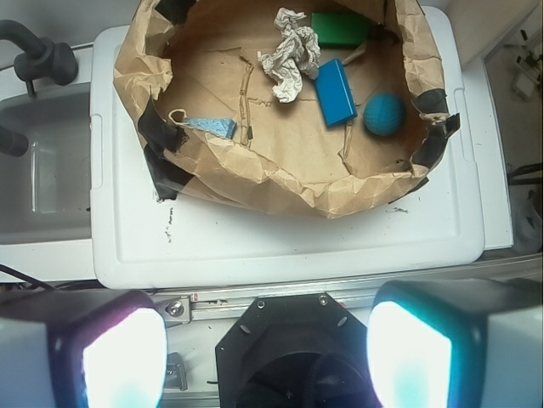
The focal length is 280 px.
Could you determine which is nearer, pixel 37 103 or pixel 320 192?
pixel 320 192

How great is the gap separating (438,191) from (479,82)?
146 mm

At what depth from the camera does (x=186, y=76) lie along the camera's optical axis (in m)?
0.299

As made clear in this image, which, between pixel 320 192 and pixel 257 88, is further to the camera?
pixel 257 88

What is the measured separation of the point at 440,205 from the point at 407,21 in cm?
18.5

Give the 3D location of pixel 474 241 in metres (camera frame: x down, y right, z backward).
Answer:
(0.036, 0.231, -0.285)

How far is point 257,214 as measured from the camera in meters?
0.293

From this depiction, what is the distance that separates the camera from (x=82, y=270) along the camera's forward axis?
30.5cm

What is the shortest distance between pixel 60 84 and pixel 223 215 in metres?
0.276

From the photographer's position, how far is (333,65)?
0.282 meters

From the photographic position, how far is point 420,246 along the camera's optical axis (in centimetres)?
28.7

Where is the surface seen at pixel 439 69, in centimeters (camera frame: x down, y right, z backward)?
(-10.3, 13.5, -19.6)

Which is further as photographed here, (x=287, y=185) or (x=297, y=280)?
(x=297, y=280)

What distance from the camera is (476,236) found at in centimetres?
28.6

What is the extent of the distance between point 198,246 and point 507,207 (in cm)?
34.3

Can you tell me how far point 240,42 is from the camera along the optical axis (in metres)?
0.304

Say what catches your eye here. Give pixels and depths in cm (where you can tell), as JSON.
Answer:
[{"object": "blue sponge", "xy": [213, 127]}, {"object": "white lid", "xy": [280, 242], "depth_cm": 29.1}]

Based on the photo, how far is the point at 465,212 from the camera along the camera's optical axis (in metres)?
0.288
